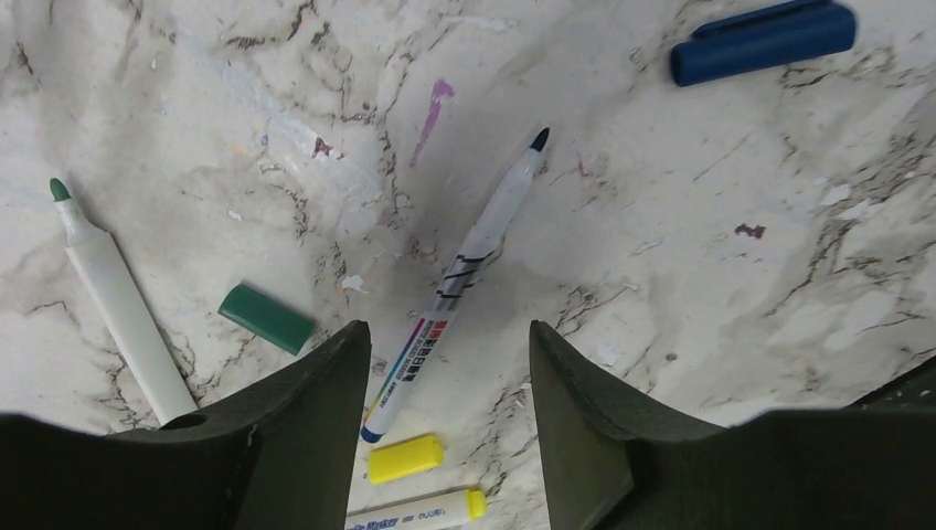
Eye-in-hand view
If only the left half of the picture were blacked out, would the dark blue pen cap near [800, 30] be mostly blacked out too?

no

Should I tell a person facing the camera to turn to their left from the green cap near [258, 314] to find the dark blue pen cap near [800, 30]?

yes

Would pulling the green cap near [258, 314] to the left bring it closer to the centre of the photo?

no

